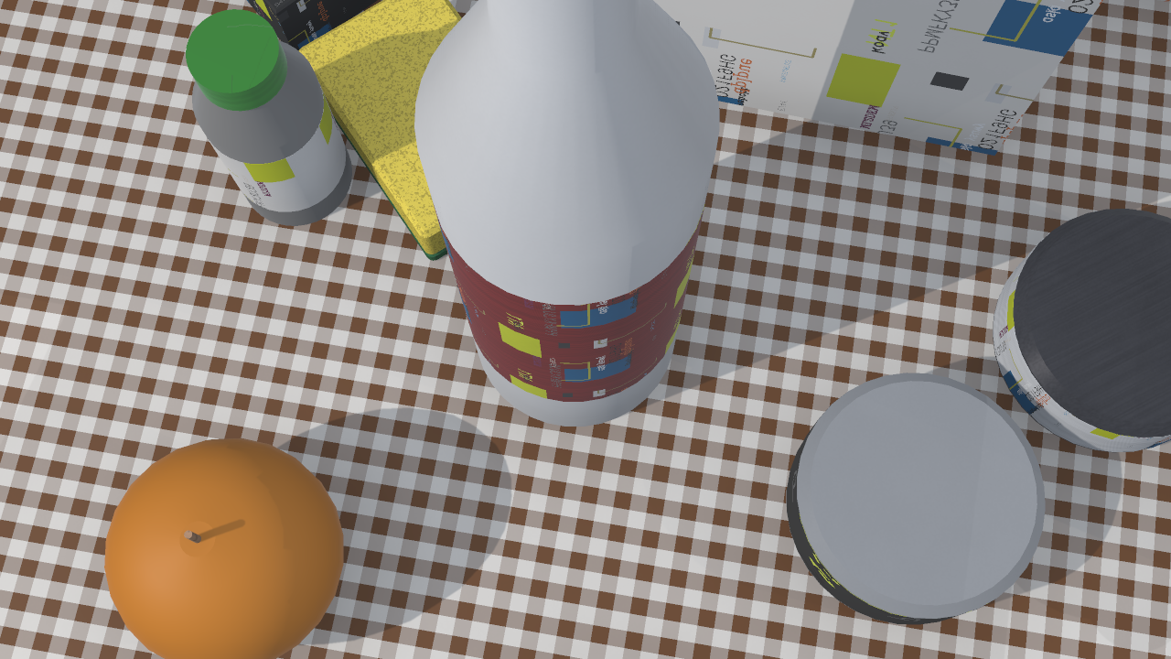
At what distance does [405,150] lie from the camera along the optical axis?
0.508 metres

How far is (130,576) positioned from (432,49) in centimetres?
22.2

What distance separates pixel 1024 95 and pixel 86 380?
1.182 ft

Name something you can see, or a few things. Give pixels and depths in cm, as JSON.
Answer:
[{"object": "bottle", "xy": [267, 118], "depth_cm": 45.4}]

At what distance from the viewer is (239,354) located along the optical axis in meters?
0.515

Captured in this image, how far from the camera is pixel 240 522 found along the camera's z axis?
1.402ft

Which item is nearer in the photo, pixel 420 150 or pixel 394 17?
pixel 420 150

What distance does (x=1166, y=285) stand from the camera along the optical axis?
0.485m

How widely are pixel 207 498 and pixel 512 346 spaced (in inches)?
4.28

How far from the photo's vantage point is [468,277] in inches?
14.95

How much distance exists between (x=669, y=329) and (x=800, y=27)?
121 mm

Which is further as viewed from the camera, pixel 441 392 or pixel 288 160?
pixel 441 392

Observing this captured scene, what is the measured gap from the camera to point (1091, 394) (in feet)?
1.554

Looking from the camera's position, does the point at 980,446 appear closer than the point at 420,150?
No

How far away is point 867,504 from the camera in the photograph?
1.519 feet

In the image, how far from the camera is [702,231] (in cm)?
52.9

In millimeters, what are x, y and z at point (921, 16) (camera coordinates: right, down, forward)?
(112, -104, 453)

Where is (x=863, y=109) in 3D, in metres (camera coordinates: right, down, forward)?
(0.107, -0.084, 0.524)
